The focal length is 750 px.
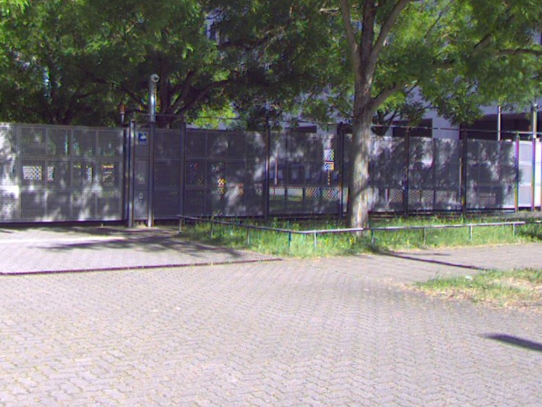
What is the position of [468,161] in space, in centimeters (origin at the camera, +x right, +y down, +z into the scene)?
(601, -128, 2401)

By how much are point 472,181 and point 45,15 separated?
14.0 m

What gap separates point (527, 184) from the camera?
85.1ft

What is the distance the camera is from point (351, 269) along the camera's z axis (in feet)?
35.4

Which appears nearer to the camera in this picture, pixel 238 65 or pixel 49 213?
pixel 49 213

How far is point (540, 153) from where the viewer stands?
26.6 m

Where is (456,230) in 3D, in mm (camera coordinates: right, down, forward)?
(3531, 480, 15087)

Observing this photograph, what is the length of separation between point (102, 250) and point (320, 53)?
30.2 ft

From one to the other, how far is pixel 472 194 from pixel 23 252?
16680mm

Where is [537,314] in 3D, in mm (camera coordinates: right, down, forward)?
(2707, 1080, 8165)

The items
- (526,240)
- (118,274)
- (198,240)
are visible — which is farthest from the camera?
(526,240)

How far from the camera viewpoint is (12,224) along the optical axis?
15097 millimetres

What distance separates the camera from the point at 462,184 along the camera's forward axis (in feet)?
78.4

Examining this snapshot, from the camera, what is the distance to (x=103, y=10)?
1863cm

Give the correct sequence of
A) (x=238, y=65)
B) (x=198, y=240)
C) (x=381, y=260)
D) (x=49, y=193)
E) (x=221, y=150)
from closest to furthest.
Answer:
(x=381, y=260)
(x=198, y=240)
(x=49, y=193)
(x=221, y=150)
(x=238, y=65)

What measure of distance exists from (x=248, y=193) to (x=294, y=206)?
1520 millimetres

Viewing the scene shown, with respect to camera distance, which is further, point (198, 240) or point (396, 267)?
point (198, 240)

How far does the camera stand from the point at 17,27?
1877 cm

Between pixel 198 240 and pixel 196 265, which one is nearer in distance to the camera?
pixel 196 265

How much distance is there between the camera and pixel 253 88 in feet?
79.5

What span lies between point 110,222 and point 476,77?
8.17 metres

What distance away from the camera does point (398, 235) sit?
45.7 ft

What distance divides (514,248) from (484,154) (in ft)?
37.5
